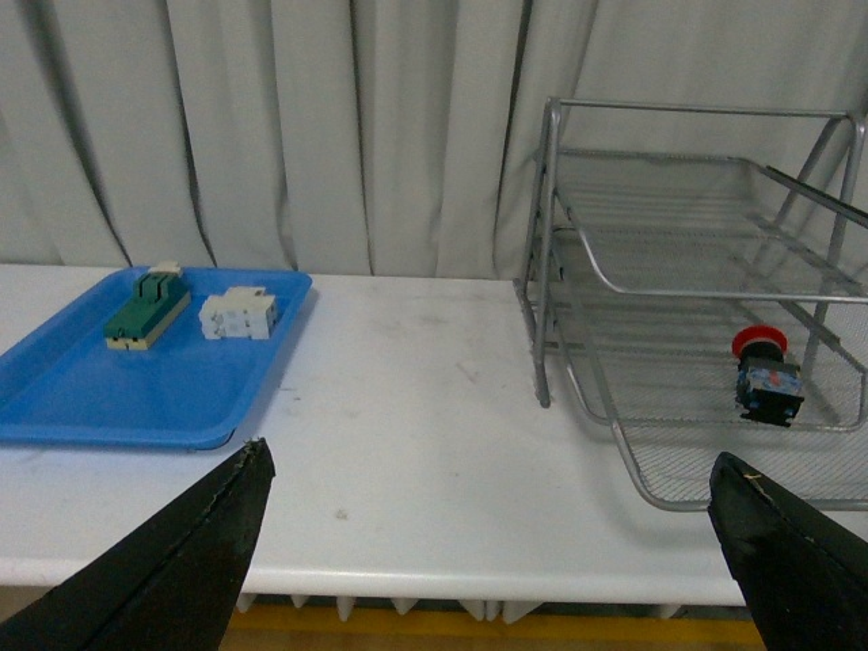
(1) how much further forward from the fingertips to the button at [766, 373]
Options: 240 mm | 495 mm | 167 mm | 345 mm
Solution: 240 mm
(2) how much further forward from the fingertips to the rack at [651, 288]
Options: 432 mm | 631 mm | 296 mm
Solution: 296 mm
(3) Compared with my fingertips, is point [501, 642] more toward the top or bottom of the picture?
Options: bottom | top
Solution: bottom
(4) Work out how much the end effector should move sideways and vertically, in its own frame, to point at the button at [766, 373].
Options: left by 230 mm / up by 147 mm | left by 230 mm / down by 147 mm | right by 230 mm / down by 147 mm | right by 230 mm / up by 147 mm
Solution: right by 230 mm / down by 147 mm
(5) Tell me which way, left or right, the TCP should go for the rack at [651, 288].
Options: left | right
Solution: right
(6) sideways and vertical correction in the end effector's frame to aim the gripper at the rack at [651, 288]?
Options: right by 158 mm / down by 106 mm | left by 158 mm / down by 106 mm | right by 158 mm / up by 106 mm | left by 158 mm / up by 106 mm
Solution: right by 158 mm / down by 106 mm
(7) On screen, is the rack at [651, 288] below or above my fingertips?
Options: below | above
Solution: above
